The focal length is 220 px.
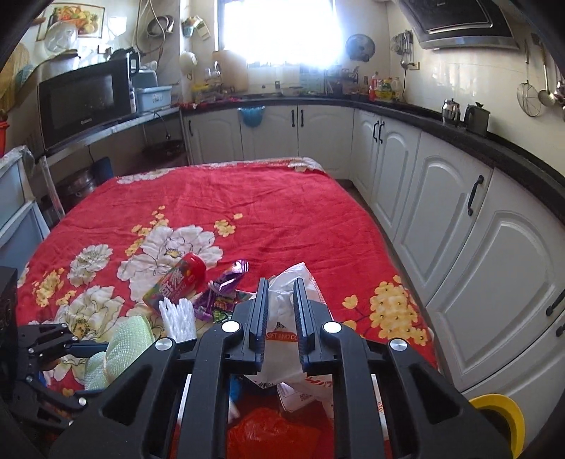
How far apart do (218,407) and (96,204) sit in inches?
26.92

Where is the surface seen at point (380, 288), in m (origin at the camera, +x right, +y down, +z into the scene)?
(0.119, 0.068, 0.233)

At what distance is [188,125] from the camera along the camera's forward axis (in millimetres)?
1381

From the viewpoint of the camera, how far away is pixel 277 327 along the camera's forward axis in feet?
0.385

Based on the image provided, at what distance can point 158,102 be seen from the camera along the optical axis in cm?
105.9

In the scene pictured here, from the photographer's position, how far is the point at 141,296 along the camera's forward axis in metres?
0.236

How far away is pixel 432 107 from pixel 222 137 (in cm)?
158.4

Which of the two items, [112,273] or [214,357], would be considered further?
[112,273]

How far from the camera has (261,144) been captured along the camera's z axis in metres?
1.490

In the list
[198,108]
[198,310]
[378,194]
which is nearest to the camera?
[198,310]

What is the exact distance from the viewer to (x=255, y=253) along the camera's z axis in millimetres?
304

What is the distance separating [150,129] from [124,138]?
0.275 metres

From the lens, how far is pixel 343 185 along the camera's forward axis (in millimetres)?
1683

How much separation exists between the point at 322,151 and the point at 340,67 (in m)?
0.953

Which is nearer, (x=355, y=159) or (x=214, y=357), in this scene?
(x=214, y=357)

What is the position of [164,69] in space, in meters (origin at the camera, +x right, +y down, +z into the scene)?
(-0.989, -1.381, 1.255)

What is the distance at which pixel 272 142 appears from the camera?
4.859ft

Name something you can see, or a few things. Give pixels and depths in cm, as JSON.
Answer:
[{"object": "white plastic bag", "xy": [286, 300], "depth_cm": 12.3}]
